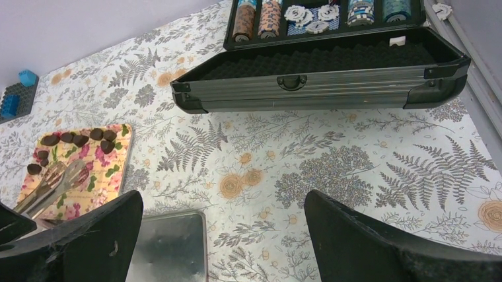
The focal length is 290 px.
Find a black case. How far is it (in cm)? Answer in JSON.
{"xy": [286, 62], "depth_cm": 47.0}
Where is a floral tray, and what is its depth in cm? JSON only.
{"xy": [96, 191], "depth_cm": 60.4}
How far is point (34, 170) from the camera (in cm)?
69.0
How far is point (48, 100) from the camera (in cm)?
79.5
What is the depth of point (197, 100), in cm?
38.3
